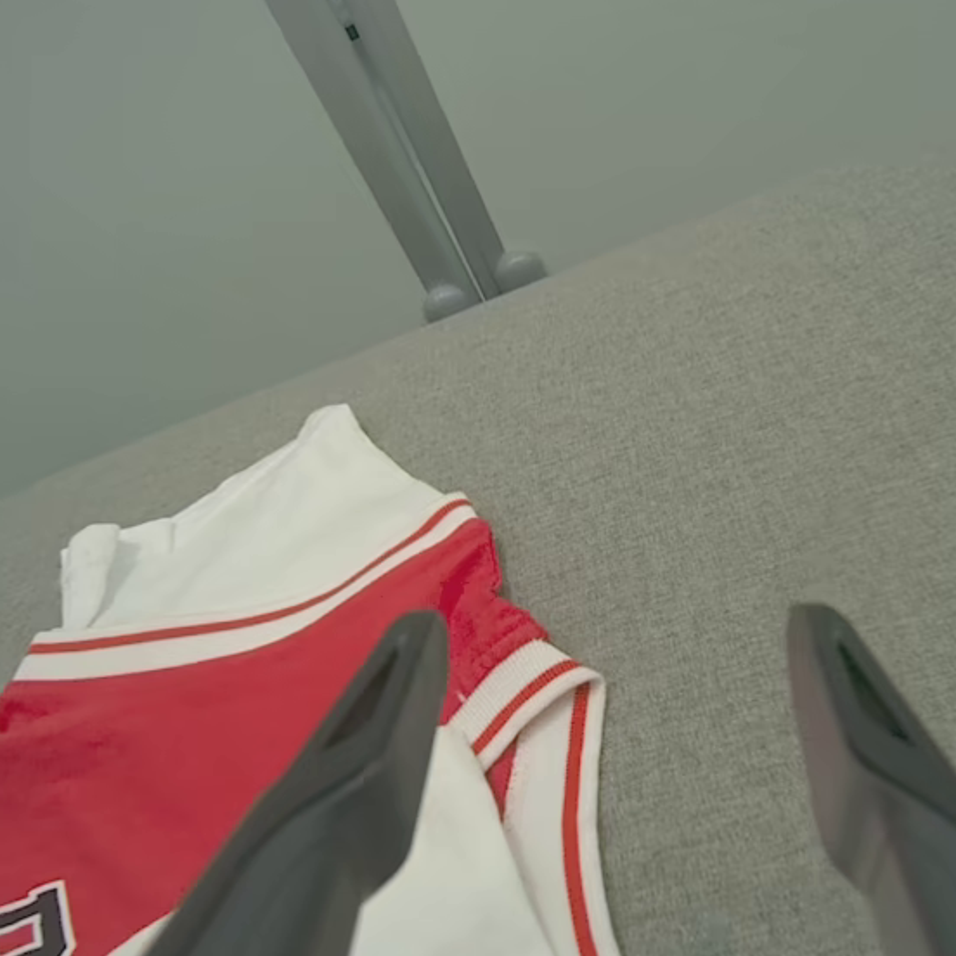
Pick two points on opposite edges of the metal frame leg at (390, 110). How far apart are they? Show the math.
Actual span ≈ 7.5 cm
Edges: (340, 137), (434, 88)
Apparent span = √((434 - 340)² + (137 - 88)²) = 106 px
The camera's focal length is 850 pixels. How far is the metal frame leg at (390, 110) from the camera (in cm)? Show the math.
Distance from the camera = focal length × actual span / apparent span = 850 × 7.5 / 106 = 60.1 cm
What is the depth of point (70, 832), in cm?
23.4
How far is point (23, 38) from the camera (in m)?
0.534
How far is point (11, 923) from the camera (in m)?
0.222
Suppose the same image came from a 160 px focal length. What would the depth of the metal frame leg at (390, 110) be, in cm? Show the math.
Distance from the camera = focal length × actual span / apparent span = 160 × 7.5 / 106 = 11.3 cm
